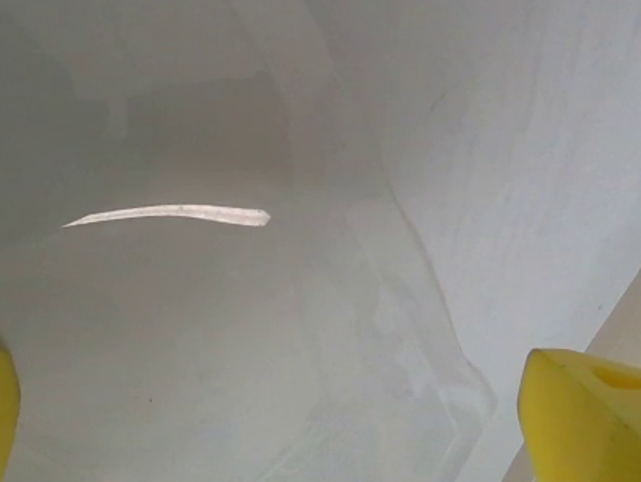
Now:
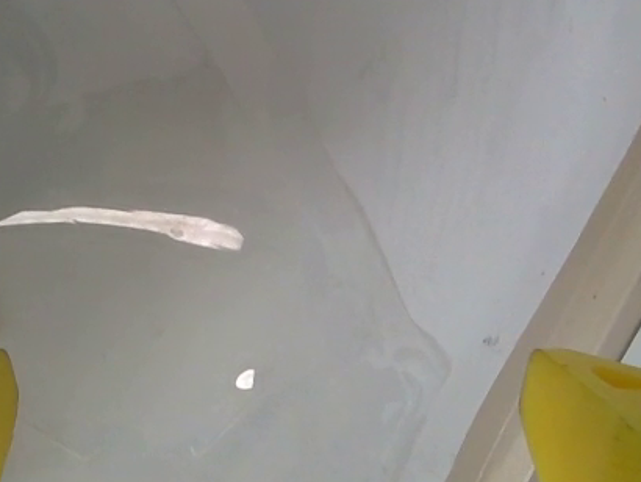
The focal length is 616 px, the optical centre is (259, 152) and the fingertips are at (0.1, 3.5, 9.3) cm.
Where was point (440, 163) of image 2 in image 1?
[505, 194]
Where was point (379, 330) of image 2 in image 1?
[431, 367]
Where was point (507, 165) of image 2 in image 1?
[574, 196]
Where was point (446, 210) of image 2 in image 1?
[507, 243]
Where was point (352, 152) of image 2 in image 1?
[416, 182]
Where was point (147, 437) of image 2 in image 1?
[189, 479]
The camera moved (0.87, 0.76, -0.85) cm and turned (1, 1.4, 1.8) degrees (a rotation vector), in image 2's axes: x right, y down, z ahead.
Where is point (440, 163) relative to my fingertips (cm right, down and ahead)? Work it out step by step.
Match in image 1: (505, 194)
Lens distortion: small
Corrected for the turn = (505, 194) rotated by (-1, -1.4, -1.8) degrees = (489, 197)
Disparity in x = 489 - 440 = 49 px
Pixels from centre = 489 - 259 = 230 px
Depth = (focal length * move right - pixels from centre * move ahead) / disparity = (616 * 0.87 - 230 * (-0.85)) / 49 = (535.92 - (-195.5)) / 49 = 731.42 / 49 = 14.9 cm
Right of the camera = (x - centre x) * depth / focal length = (440 - 259) * 14.9 / 616 = 4.4 cm
Down from the camera = (y - centre y) * depth / focal length = (163 - 152) * 14.9 / 616 = 0.3 cm
From the fingertips = (right, down, depth) - fingertips = (4.4, 0.3, 14.9) - (0.1, 3.5, 9.3) = (4.3, -3.2, 5.6) cm
Between the fingers? no
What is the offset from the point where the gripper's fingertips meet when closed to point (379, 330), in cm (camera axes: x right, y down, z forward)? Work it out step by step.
Match in image 1: (431, 367)
Lens distortion: small
Corrected for the turn = (431, 367) rotated by (-1, -1.4, -1.8) degrees = (423, 372)
Disparity in x = 423 - 379 = 44 px
Pixels from centre = 423 - 259 = 164 px
Depth = (focal length * move right - pixels from centre * move ahead) / disparity = (616 * 0.87 - 164 * (-0.85)) / 44 = (535.92 - (-139.4)) / 44 = 675.32 / 44 = 15.3 cm
Right of the camera = (x - centre x) * depth / focal length = (379 - 259) * 15.3 / 616 = 3.0 cm
Down from the camera = (y - centre y) * depth / focal length = (330 - 152) * 15.3 / 616 = 4.4 cm
From the fingertips = (right, down, depth) - fingertips = (3.0, 4.4, 15.3) - (0.1, 3.5, 9.3) = (2.9, 0.9, 6.0) cm
Between the fingers? no
